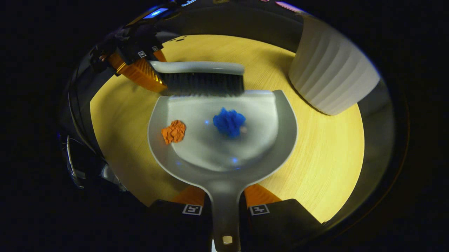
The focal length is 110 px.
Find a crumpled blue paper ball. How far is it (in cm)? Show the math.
Pixel: (229, 121)
Opposite edges: (215, 115), (240, 128)
Size in pixels = √((240 - 215)² + (128 - 115)²) = 28 px
True size ≈ 4.2 cm
Depth = focal length · true size / size in pixels = 110 · 4.2 / 28 = 16.5 cm
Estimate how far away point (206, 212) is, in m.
0.063
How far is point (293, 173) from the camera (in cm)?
12.8
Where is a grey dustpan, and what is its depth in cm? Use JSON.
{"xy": [224, 157], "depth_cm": 14.5}
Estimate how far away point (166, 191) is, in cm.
12.5
